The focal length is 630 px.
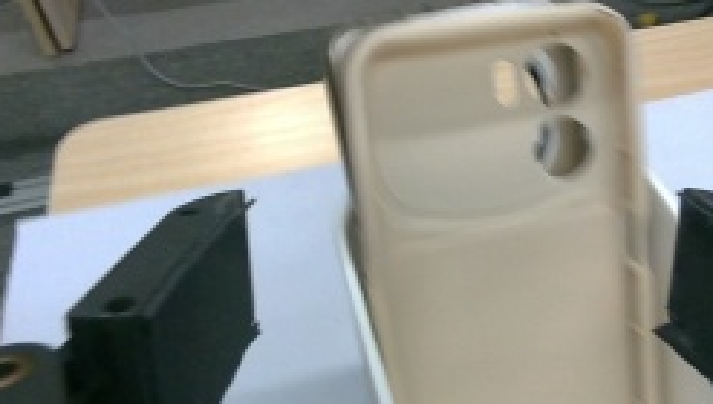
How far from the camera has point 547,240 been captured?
7.28 inches

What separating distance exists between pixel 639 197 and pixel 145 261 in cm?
14.9

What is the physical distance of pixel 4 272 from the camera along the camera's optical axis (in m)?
1.215

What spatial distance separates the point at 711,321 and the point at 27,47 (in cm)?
186.2

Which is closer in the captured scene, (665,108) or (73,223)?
(73,223)

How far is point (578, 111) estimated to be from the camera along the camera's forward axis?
17.3 centimetres

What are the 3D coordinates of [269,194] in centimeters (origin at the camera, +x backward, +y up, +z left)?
(-32.9, 0.4, 4.4)

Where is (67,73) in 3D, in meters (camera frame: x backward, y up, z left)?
(-1.584, 0.315, 0.699)

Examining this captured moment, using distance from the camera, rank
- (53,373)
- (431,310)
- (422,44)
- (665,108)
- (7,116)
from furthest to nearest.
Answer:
(7,116) → (665,108) → (431,310) → (422,44) → (53,373)

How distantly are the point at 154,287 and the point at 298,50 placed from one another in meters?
1.564

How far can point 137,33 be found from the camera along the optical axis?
1.681 meters

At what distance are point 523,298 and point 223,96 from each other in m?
1.368

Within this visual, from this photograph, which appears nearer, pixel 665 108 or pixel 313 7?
pixel 665 108

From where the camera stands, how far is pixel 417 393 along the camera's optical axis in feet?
0.627

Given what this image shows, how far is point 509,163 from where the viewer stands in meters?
0.176

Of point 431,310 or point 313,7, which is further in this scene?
point 313,7

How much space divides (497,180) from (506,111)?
0.020 meters

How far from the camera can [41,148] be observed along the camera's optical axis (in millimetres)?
1406

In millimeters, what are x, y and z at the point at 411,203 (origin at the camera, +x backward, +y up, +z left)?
(-175, 0, -16)

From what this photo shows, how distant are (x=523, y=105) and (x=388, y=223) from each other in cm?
5.0

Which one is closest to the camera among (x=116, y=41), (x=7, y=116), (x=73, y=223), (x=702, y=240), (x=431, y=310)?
(x=702, y=240)

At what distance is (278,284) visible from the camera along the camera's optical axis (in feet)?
0.947

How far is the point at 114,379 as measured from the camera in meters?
0.070
